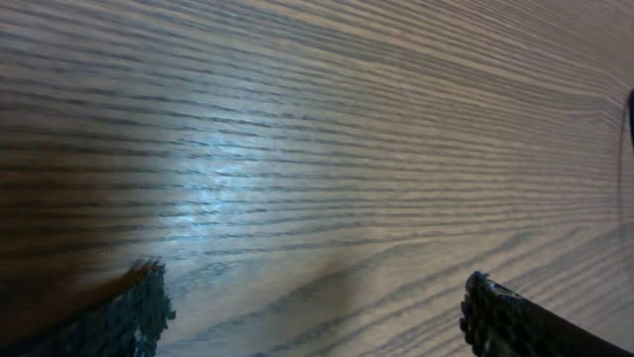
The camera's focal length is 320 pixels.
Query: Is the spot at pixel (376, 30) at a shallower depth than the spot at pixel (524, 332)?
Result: nope
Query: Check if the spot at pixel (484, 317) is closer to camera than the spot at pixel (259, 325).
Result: yep
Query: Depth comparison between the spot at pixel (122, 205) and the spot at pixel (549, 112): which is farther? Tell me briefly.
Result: That's the spot at pixel (549, 112).
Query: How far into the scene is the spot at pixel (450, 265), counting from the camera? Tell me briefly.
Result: It's about 0.164 m away.
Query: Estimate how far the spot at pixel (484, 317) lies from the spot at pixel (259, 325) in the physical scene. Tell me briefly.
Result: Best guess: 0.074 m.
